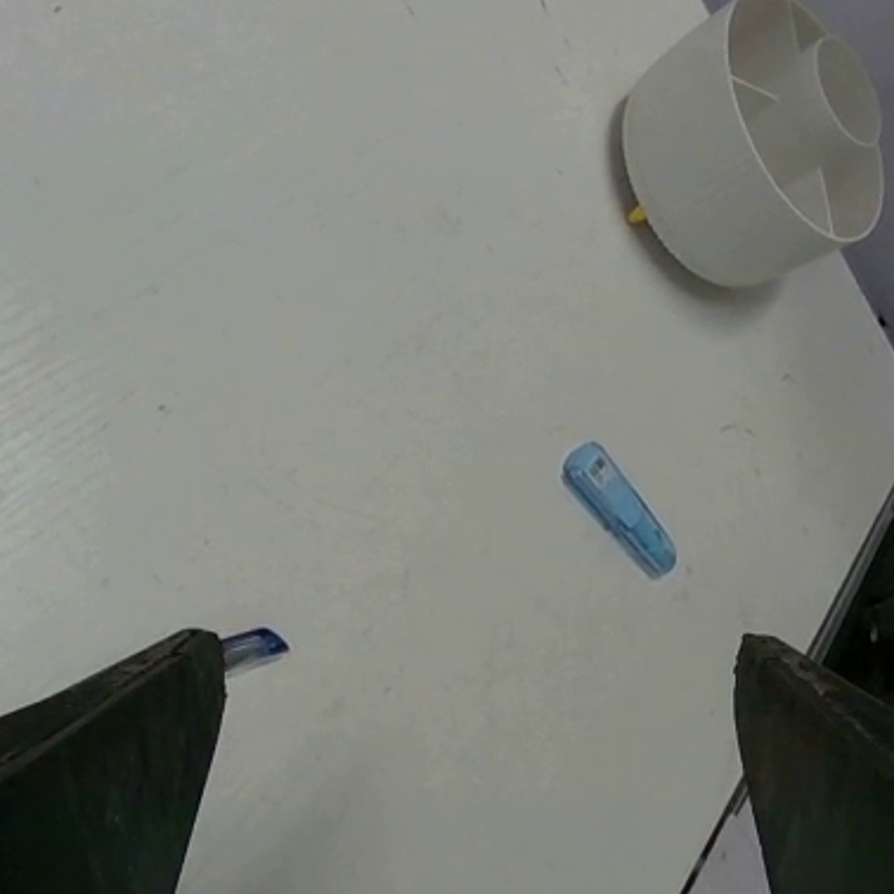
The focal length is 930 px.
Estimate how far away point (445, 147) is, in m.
0.47
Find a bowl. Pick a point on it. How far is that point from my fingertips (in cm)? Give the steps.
Where the fingertips would meet: pixel (473, 655), depth ~ 14.9 cm
Bowl: pixel (750, 140), depth ~ 47.0 cm
Ahead = object depth - fingertip depth = 47.0 - 14.9 = 32.1 cm
Right of the fingertips ~ 12.9 cm
Down from the fingertips ~ -22.6 cm
Straight-line distance = sqrt(ahead**2 + right**2 + down**2) = sqrt(32.1**2 + 12.9**2 + (-22.6)**2) = 41.3 cm
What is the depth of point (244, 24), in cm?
40.5
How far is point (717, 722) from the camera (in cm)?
52.2
